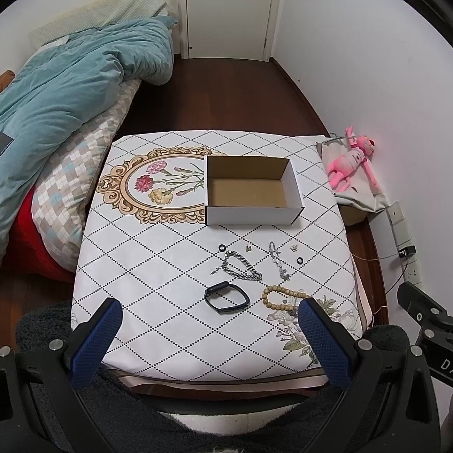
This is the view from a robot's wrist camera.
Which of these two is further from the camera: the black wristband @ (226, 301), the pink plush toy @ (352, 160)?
The pink plush toy
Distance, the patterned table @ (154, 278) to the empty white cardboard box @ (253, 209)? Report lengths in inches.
8.4 inches
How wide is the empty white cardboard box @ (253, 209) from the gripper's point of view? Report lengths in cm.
19.1 centimeters
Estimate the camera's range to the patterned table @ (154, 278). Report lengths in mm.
371 millimeters
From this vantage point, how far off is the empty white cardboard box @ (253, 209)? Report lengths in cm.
35.7 centimeters
